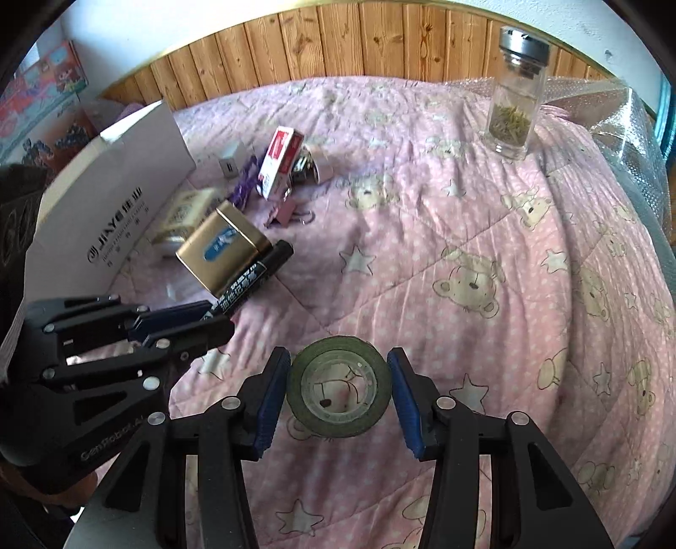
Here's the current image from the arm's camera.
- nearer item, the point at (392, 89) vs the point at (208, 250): the point at (208, 250)
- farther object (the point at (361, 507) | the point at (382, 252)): the point at (382, 252)
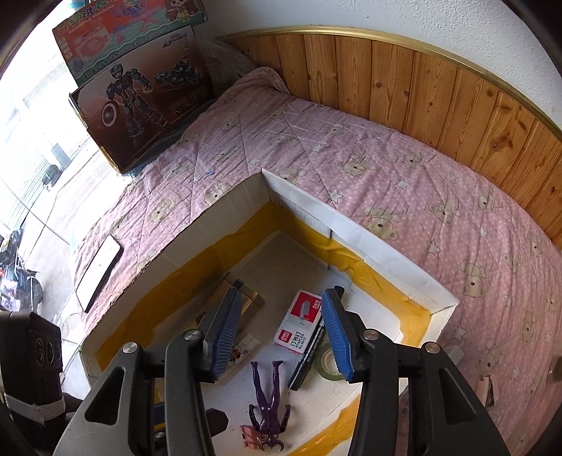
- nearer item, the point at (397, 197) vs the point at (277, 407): the point at (277, 407)
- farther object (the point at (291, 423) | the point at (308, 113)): the point at (308, 113)
